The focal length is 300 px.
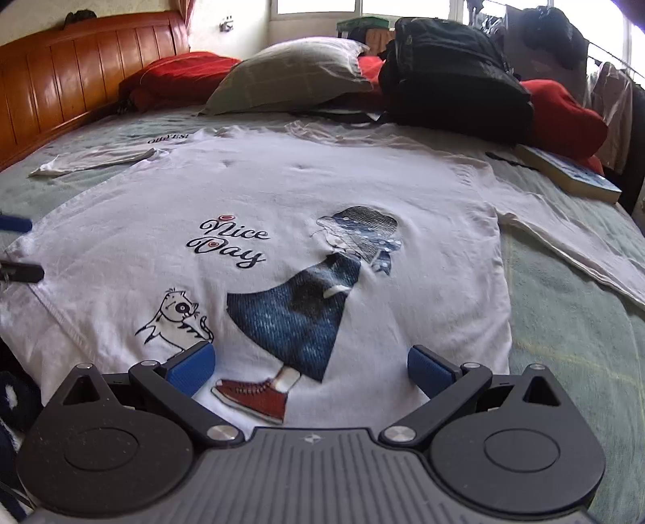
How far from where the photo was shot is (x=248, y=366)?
0.461 feet

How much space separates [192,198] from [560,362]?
334 millimetres

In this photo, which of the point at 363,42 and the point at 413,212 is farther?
the point at 363,42

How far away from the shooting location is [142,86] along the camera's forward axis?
2.806ft

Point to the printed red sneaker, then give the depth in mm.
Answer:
(252, 399), 128 mm

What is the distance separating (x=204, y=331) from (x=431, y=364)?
0.12m

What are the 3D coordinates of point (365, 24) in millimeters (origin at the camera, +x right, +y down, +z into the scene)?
(321, -1531, 1324)

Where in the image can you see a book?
[564, 173]

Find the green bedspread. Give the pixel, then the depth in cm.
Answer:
(564, 306), 17.0 cm

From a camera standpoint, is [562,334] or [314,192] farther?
[314,192]

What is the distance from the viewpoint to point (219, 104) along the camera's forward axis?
2.208 feet

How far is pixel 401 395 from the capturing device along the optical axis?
12.9 centimetres

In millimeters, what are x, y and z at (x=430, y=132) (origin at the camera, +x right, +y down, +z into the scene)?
(239, -291, 525)

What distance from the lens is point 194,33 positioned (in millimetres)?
1392

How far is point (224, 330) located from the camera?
0.15 metres

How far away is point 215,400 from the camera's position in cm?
12.6

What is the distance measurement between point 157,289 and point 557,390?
0.21 metres

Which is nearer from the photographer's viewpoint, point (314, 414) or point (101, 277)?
point (314, 414)

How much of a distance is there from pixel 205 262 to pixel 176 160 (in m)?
0.26

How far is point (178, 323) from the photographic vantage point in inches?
6.18
